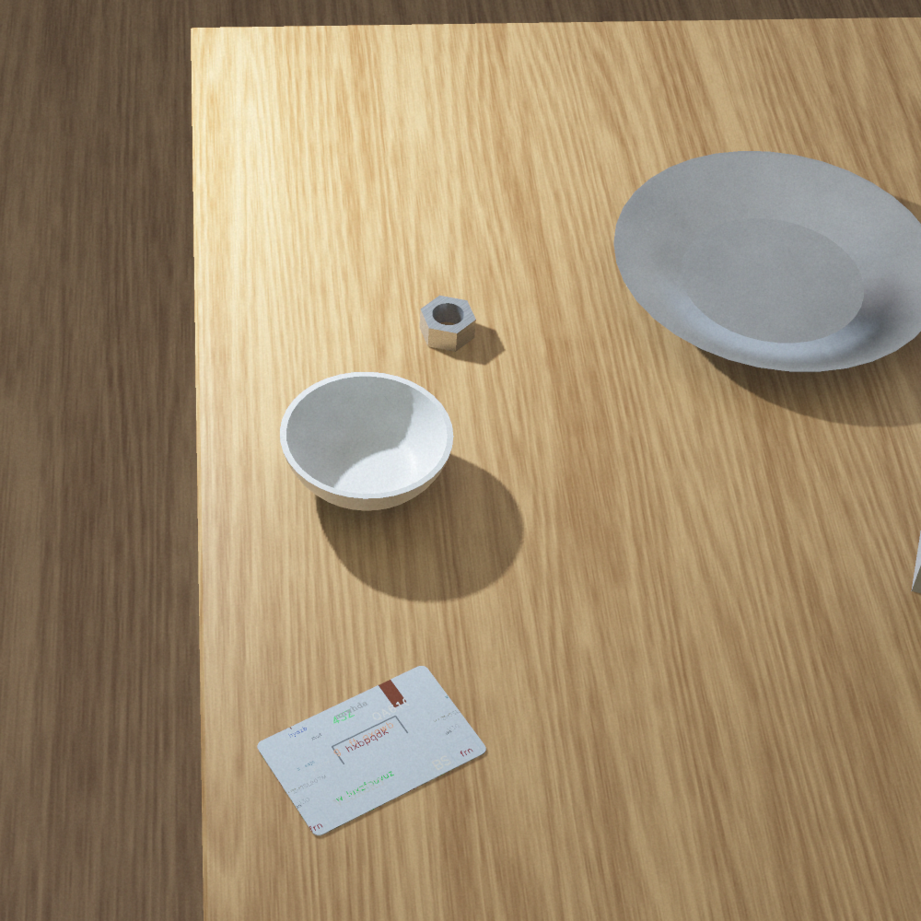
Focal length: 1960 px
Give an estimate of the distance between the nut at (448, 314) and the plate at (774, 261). 18.7 cm.
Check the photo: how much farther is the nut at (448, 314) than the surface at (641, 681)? 14.6 cm.
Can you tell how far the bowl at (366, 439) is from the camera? 96.7 cm.
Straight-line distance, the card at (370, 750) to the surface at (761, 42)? 57.9 cm.
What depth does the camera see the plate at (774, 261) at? 107.3 cm.
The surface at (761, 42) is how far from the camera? 121.7 cm.
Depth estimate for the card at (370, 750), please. 84.9 cm.
